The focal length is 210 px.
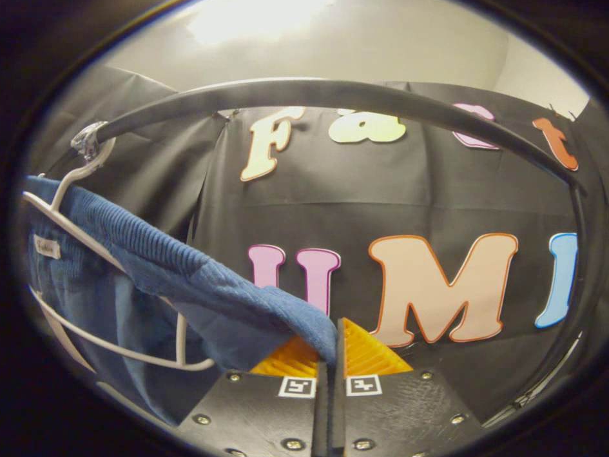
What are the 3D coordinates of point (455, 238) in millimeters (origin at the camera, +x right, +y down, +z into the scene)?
(311, 23, 342)

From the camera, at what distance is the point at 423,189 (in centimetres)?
40.5

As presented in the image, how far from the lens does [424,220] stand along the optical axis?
38.1 cm

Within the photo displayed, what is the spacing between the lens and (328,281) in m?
0.452

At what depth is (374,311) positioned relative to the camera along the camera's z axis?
1.263ft

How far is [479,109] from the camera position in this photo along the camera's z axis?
16.00 inches

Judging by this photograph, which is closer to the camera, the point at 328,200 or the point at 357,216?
the point at 357,216

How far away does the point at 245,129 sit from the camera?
2.808ft

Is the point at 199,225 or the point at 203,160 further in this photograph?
the point at 203,160

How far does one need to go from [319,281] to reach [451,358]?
390 mm

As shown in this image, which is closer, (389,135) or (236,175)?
(389,135)

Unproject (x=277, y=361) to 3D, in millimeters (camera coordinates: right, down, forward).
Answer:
(-16, 75, 83)

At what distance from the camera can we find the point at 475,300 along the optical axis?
0.287 meters

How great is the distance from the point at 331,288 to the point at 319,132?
0.549 m

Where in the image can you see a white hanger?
[96,243]

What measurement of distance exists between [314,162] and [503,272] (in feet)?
1.933

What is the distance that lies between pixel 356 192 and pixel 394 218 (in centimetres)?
12.1

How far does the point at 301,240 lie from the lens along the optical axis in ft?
1.683
